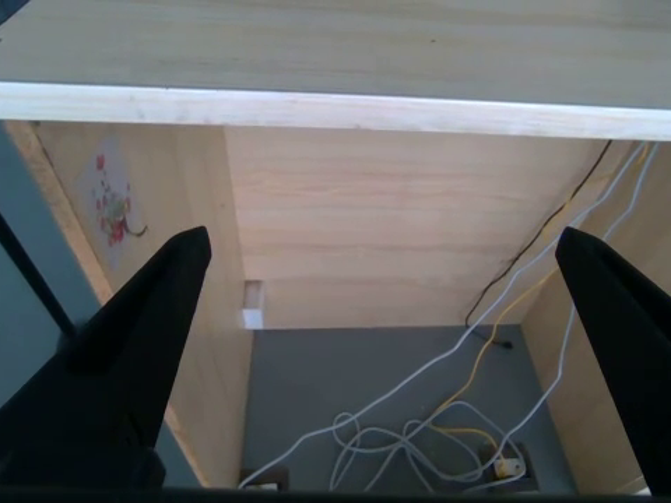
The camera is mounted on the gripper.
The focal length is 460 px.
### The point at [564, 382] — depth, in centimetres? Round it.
Roughly 103 centimeters

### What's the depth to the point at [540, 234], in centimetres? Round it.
Roughly 98 centimeters

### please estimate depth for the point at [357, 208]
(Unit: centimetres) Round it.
Roughly 91 centimeters

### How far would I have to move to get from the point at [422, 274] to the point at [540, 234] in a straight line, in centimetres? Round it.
Roughly 27 centimeters

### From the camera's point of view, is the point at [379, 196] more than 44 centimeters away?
Yes

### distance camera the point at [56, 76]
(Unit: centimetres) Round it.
Roughly 22 centimeters

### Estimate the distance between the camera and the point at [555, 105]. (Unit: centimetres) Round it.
Roughly 23 centimeters

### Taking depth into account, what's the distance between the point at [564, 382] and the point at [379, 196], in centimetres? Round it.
Roughly 61 centimeters

